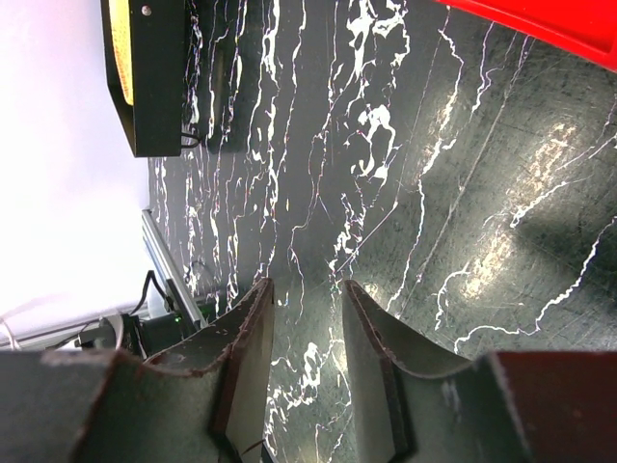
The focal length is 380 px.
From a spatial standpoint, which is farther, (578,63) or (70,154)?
(70,154)

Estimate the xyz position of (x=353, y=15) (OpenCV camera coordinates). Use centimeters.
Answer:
(2.3, -12.3, 20.9)

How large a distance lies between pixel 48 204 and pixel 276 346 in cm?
59.6

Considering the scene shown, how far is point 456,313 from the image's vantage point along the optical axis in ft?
0.61

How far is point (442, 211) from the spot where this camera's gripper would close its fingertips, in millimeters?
79

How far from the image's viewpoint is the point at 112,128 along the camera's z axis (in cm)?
67.9

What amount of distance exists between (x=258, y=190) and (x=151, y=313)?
706 millimetres

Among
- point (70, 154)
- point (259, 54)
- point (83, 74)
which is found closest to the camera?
point (259, 54)

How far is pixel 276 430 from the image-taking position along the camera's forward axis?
403 millimetres

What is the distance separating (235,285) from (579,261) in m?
0.35

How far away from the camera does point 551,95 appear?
5.34 inches

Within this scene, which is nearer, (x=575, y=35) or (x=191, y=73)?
(x=575, y=35)

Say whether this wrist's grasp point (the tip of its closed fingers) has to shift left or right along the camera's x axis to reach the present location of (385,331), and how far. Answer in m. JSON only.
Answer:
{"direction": "right", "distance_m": 0.019}

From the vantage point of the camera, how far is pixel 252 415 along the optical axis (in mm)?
90

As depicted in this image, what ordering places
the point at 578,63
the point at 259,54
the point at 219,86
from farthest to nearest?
the point at 219,86
the point at 259,54
the point at 578,63

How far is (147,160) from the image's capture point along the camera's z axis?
74.2 cm

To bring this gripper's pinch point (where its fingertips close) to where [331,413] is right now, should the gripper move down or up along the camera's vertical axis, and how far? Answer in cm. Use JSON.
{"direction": "down", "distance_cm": 12.3}

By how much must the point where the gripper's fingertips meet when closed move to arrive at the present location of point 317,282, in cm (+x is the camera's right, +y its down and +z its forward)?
(0.6, 1.6, 13.6)

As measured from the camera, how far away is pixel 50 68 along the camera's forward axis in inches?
22.88

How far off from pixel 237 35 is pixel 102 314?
839 mm

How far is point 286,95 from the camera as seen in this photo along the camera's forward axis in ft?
0.91

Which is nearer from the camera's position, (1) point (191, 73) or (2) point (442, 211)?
(2) point (442, 211)

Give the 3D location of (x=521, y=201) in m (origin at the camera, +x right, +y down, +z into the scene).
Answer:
(0.084, -0.014, 0.151)

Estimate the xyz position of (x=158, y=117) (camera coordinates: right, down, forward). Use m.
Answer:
(-0.166, -0.128, 0.405)

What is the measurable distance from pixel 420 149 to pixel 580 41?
88mm

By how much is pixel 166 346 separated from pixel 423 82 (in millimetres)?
553

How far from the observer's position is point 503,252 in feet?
0.53
